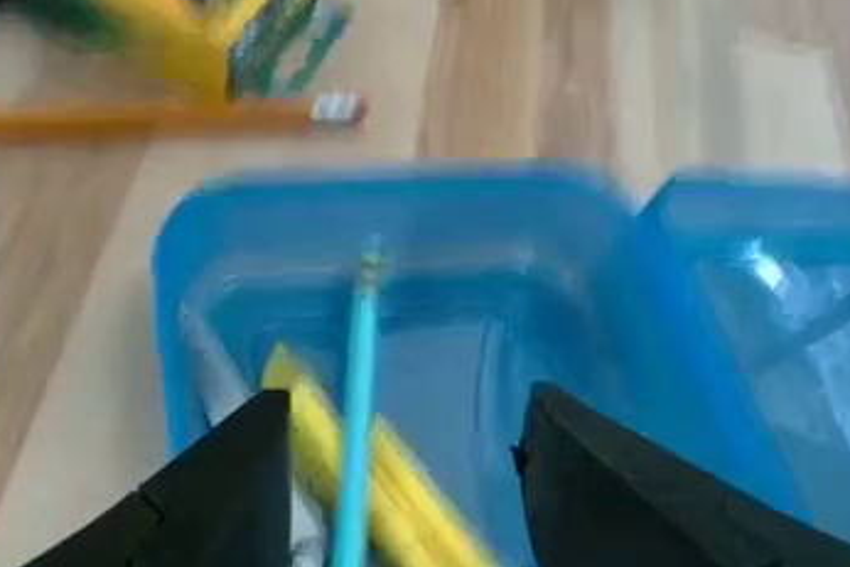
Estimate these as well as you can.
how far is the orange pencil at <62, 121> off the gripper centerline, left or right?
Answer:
Looks like 9.9 centimeters left.
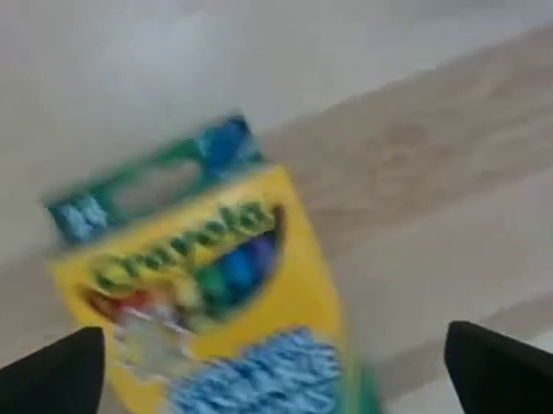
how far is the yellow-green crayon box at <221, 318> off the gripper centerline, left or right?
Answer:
Looks like 1.4 centimeters left.
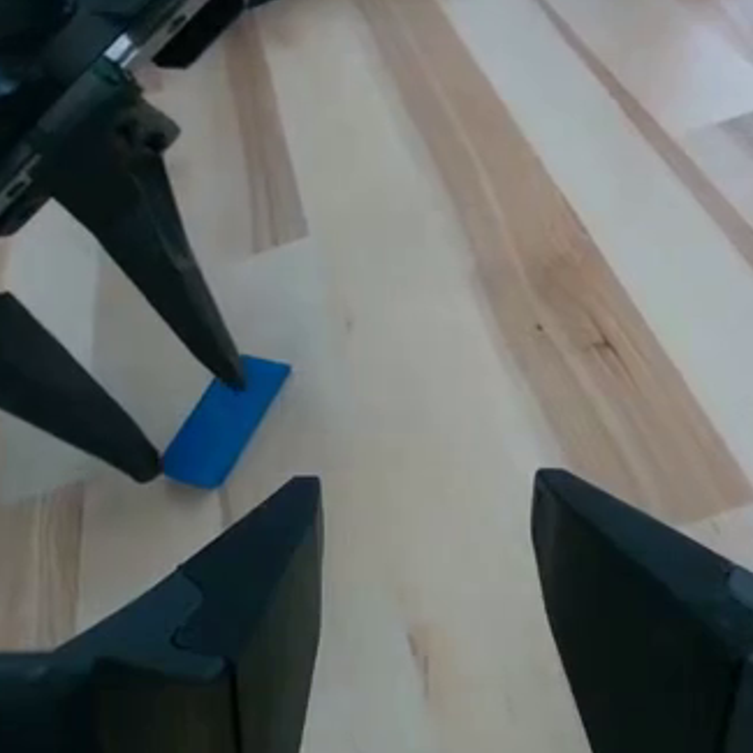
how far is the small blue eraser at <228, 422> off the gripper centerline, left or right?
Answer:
Looks like 5.0 centimeters left.
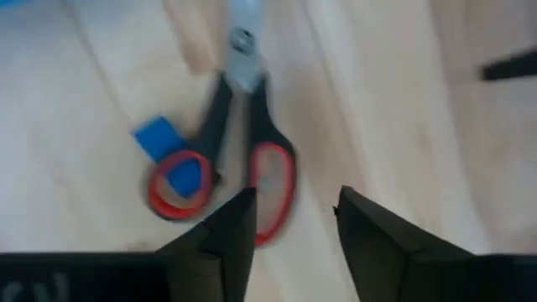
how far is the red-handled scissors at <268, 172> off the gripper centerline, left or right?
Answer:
Looks like 1.2 centimeters left.
